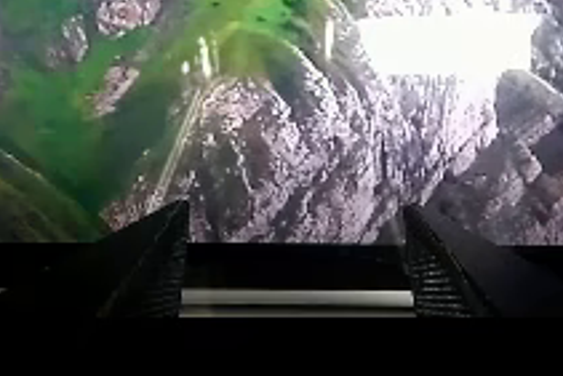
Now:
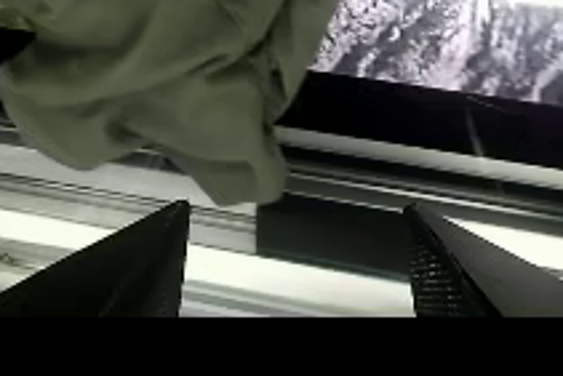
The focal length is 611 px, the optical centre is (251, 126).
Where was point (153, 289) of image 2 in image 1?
on the gripper
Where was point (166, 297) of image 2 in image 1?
on the gripper
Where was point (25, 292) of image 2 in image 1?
on the gripper
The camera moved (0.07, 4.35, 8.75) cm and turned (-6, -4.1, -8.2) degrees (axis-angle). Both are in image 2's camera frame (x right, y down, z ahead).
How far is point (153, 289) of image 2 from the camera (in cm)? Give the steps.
Same point in image 1: it moves with the camera, so can't triangulate
Depth by eye ≈ 13.9 cm
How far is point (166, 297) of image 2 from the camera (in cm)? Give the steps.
Same point in image 1: it moves with the camera, so can't triangulate
Depth by eye ≈ 15.1 cm
